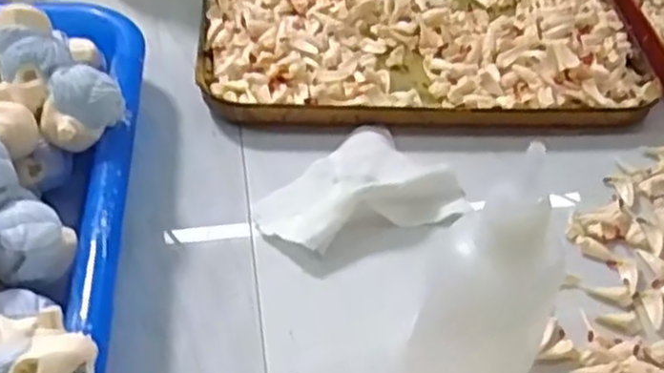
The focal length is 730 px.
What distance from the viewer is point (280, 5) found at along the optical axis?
33.6 centimetres

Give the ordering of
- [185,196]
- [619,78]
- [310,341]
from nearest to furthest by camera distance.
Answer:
[310,341] → [185,196] → [619,78]

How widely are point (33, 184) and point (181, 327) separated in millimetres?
69

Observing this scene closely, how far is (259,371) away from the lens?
0.227m

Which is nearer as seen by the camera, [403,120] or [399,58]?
[403,120]

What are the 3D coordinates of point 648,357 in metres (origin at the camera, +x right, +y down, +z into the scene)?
(0.102, 0.055, 0.231)

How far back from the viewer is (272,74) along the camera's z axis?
0.306 m

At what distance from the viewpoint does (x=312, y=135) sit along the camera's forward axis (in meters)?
0.298

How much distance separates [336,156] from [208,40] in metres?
0.085

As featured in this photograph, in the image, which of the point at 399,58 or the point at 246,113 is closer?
the point at 246,113

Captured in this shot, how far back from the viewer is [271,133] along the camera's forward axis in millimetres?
298

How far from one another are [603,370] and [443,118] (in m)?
0.120

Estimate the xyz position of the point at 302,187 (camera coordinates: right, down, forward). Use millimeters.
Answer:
(-11, 0, 277)

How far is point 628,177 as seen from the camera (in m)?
0.287

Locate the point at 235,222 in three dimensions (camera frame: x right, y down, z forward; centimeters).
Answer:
(-3.5, 1.3, 26.7)

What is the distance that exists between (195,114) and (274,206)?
0.062m

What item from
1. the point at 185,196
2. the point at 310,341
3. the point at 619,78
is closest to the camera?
the point at 310,341

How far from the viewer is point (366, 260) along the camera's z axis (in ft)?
0.827

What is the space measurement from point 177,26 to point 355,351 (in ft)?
0.637

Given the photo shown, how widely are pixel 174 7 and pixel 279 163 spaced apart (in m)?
0.124

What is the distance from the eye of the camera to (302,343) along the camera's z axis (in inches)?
9.22

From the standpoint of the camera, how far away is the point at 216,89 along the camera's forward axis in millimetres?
307

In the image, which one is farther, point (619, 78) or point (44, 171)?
point (619, 78)
